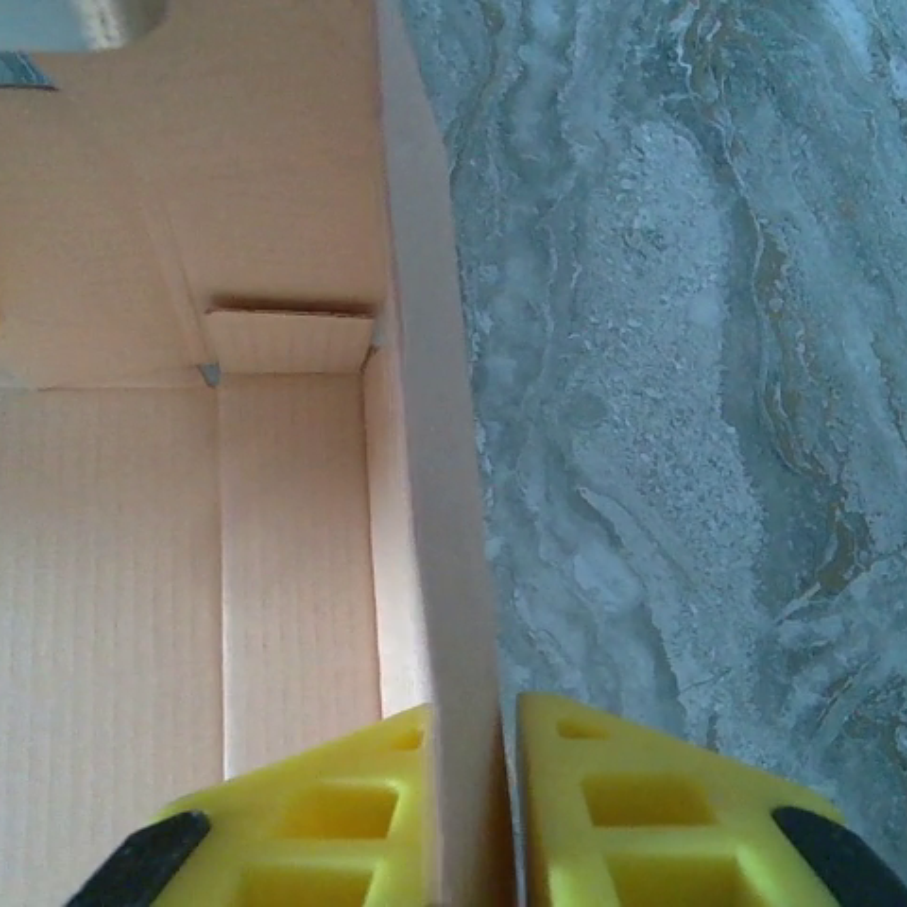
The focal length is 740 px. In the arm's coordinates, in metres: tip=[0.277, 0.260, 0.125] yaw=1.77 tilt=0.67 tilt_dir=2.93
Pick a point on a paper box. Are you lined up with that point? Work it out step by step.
Paper box: at (65, 567)
Spot straight below the gripper: (377, 661)
Offset right in the image: about -0.072 m
Offset up in the image: about 0.024 m
Image right, in the arm's axes = (cos(yaw), sin(yaw)) = (cos(1.77), sin(1.77)) = (-0.198, 0.980)
Image up, in the arm's axes = (-sin(yaw), cos(yaw)) = (-0.980, -0.198)
Move = offset right * image right + offset up * image up = -0.072 * (-0.198, 0.980) + 0.024 * (-0.980, -0.198) = (-0.009, -0.075) m
New position = tip + move = (0.277, 0.260) + (-0.009, -0.075) = (0.268, 0.185) m
Length of the move = sqrt((-0.009)^2 + (-0.075)^2) = 0.076 m
Lined up (within 0.02 m)? 0.076 >= 0.02, so no
